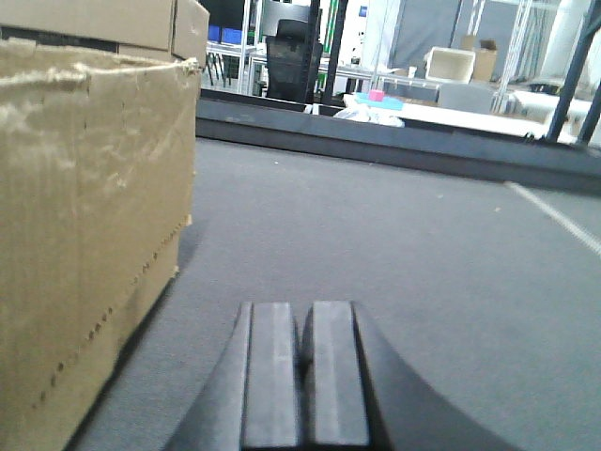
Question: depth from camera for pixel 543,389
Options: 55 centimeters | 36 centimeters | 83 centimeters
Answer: 36 centimeters

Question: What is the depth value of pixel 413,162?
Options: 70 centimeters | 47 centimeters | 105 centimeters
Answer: 105 centimeters

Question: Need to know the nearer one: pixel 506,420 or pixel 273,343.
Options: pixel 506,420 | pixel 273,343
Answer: pixel 273,343

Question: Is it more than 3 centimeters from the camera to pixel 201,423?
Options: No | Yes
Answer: Yes

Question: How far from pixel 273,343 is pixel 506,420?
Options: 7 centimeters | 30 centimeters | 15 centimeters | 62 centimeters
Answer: 30 centimeters

